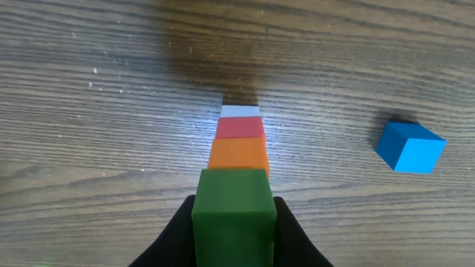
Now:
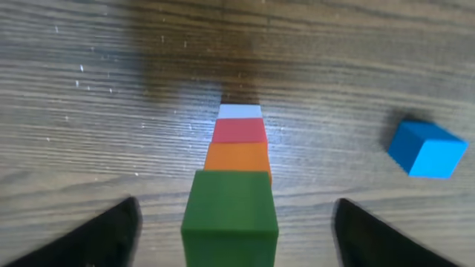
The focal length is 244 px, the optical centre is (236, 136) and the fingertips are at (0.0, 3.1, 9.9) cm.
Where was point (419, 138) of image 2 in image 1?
[403, 137]
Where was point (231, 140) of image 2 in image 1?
[233, 136]
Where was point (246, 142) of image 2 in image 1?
[246, 137]
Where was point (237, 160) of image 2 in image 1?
[239, 153]
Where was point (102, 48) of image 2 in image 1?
[114, 52]
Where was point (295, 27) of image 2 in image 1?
[291, 35]
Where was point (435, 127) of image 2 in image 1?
[418, 126]
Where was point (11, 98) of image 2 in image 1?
[28, 97]
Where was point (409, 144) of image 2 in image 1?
[394, 143]
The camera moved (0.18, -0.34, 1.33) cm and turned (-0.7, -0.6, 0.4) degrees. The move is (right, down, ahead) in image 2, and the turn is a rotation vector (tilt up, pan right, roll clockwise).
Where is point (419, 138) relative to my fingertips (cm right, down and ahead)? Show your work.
In image 1: (403, 137)
Lens distortion: small
Corrected for the turn = (403, 137) rotated by (0.7, 0.6, -0.4) degrees = (407, 133)
Disparity in x = 407 − 419 = -12 px
Pixels from centre = 407 − 236 = 171 px
Depth = (focal length × move right − pixels from centre × move ahead) / disparity = (244 × 0.18 − 171 × 1.33) / (-12) = (43.92 − 227.43) / (-12) = -183.51 / (-12) = 15.3 cm
Right of the camera = (x − centre x) × depth / focal length = (419 − 236) × 15.3 / 244 = 11.5 cm
Down from the camera = (y − centre y) × depth / focal length = (138 − 136) × 15.3 / 244 = 0.1 cm
Offset = (right, down, depth) − fingertips = (11.5, 0.1, 15.3) − (0.0, 3.1, 9.9) = (11.5, -3.0, 5.4) cm
Is that point where the fingertips would close? no
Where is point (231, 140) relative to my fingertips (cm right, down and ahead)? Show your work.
In image 1: (233, 136)
Lens distortion: small
Corrected for the turn = (233, 136) rotated by (0.7, 0.6, -0.4) degrees = (236, 133)
Disparity in y = 133 − 140 = -7 px, too small to triangulate
Estimated depth ≈ 11.0 cm
Right of the camera = (x − centre x) × depth / focal length = (231 − 236) × 11.0 / 244 = -0.2 cm
Down from the camera = (y − centre y) × depth / focal length = (140 − 136) × 11.0 / 244 = 0.2 cm
Offset = (right, down, depth) − fingertips = (-0.2, 0.2, 11.0) − (0.0, 3.1, 9.9) = (-0.2, -2.9, 1.1) cm
Is that point where the fingertips would close? no
